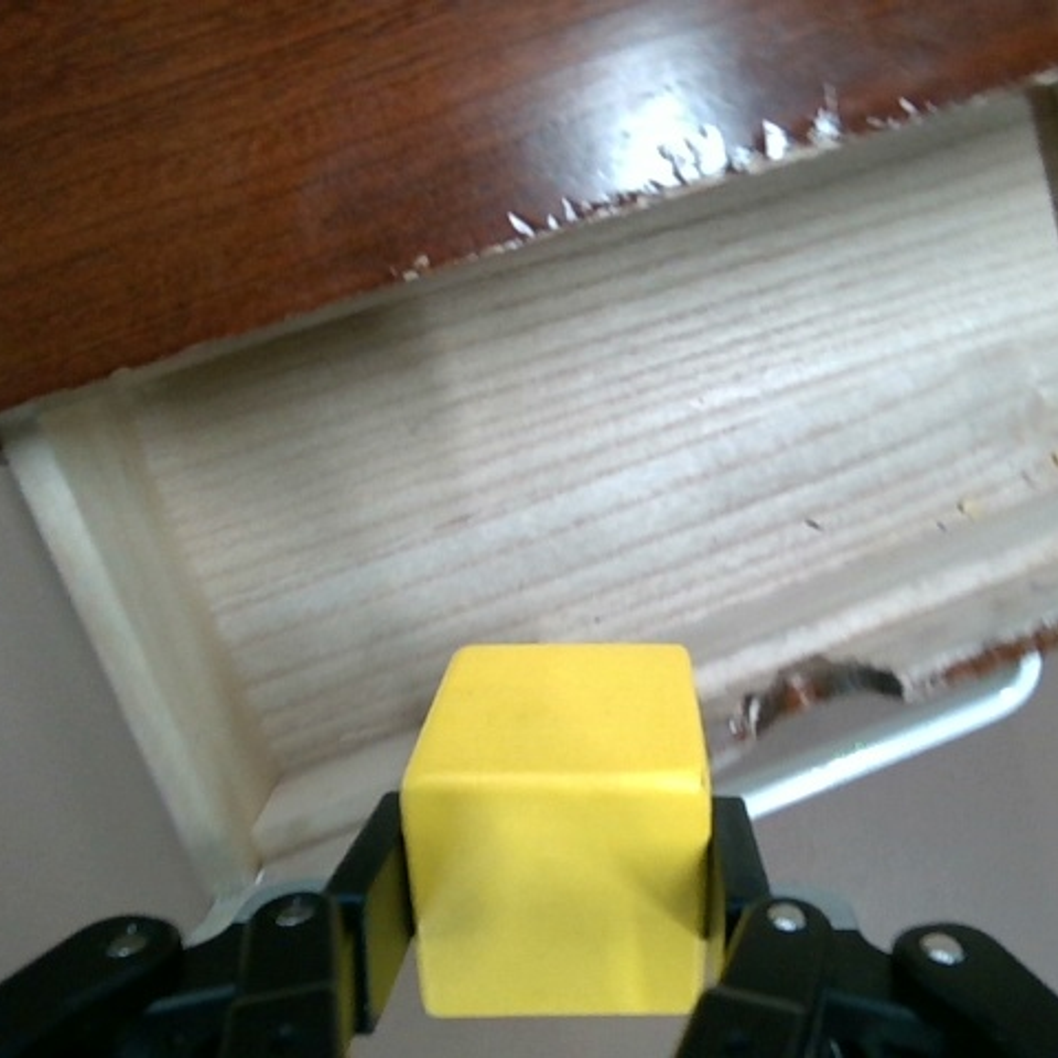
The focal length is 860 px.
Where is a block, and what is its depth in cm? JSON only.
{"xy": [556, 825], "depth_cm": 13.5}
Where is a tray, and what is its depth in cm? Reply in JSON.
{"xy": [642, 461], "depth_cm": 26.6}
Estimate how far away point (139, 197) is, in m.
0.16
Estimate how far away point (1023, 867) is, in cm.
43.8
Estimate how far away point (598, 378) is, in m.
0.26
